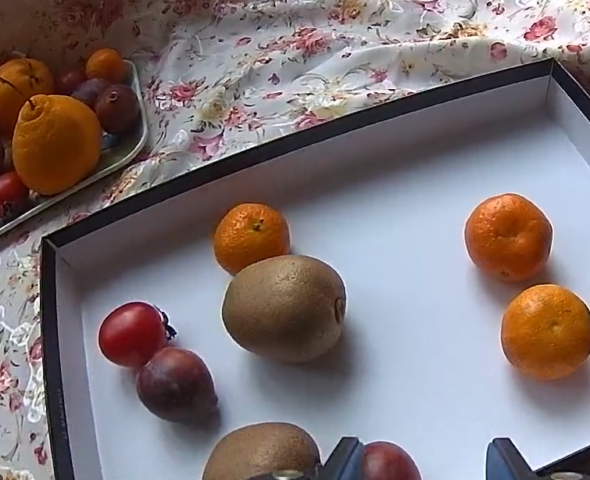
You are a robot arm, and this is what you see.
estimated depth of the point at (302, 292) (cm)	25.4
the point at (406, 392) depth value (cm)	25.9
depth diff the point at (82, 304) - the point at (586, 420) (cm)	10.6
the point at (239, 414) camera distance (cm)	27.2
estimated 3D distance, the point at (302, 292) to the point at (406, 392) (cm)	6.7
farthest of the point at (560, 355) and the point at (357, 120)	point at (357, 120)
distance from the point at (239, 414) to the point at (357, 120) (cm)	16.8
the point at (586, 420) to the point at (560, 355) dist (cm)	3.8
